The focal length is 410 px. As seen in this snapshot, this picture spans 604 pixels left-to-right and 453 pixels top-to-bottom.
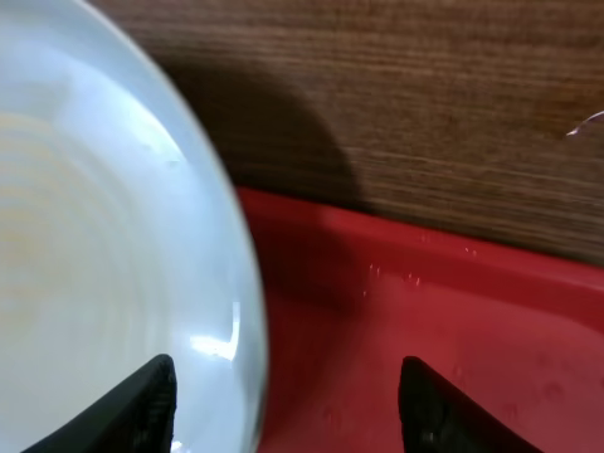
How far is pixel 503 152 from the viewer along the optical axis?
4.37 inches

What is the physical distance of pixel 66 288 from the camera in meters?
0.117

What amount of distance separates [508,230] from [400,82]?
0.050 metres

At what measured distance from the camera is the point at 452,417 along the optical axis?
67mm

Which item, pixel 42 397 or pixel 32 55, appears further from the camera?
pixel 42 397

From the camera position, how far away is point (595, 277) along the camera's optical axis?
0.327 feet

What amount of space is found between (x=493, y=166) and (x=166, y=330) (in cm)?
9.8

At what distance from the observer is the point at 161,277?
0.341ft

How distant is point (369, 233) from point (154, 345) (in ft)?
0.213

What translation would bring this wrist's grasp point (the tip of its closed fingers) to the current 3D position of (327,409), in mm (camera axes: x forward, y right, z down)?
(26, 11, 20)

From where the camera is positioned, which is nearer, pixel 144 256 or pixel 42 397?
pixel 144 256

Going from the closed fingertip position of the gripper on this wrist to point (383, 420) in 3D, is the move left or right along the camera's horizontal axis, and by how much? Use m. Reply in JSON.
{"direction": "right", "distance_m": 0.027}

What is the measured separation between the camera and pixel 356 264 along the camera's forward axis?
116 millimetres

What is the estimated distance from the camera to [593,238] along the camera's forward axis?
10.8 centimetres

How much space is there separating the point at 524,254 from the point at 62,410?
0.143 metres

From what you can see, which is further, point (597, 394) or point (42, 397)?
point (42, 397)

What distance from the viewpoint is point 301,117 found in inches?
4.79

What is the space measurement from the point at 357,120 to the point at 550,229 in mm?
59

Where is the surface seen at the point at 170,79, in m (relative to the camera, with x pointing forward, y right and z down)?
(0.129, -0.042, -0.047)

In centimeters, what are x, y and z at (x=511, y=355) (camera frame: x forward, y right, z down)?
(11.0, 5.5, 3.4)

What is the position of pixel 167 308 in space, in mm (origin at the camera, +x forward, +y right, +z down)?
(105, -35, 21)

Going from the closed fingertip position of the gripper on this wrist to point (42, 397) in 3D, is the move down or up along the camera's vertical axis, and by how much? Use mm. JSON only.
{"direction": "down", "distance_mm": 20}

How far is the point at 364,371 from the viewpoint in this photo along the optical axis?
118mm

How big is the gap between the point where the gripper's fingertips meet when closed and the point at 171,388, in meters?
0.026

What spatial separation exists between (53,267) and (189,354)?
0.051 meters
